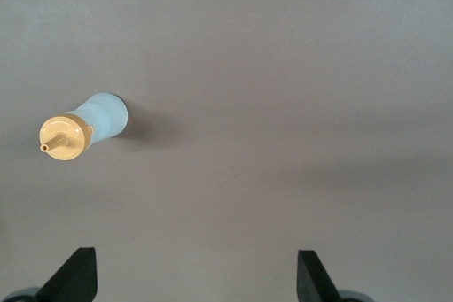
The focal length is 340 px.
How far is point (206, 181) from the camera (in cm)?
57.0
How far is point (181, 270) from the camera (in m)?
0.609
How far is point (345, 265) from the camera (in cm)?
60.4
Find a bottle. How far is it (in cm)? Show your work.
Position in the image: (69, 133)
Edge pixels: (73, 110), (92, 144)
Apparent size = sqrt((92 - 73)^2 + (144 - 110)^2) = 39 px
True size ≈ 4.7 cm
Distance from the camera = focal length * true size / apparent size = 340 * 4.7 / 39 = 41.0 cm
